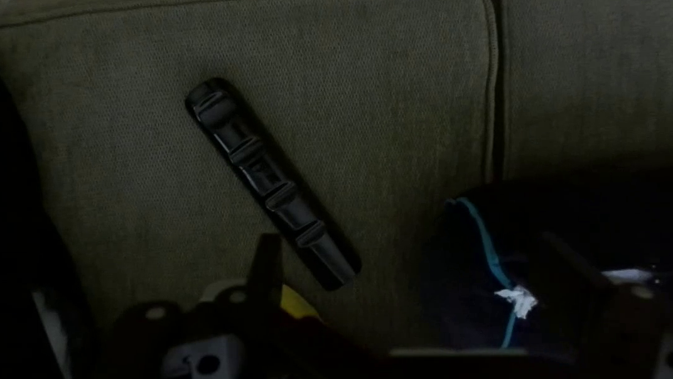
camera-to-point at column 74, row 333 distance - 0.404 m.
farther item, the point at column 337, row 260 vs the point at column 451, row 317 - The point at column 337, row 260.
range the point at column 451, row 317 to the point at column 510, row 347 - 0.046 m.
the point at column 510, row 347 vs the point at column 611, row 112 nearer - The point at column 510, row 347.
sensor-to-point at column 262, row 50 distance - 0.416 m.
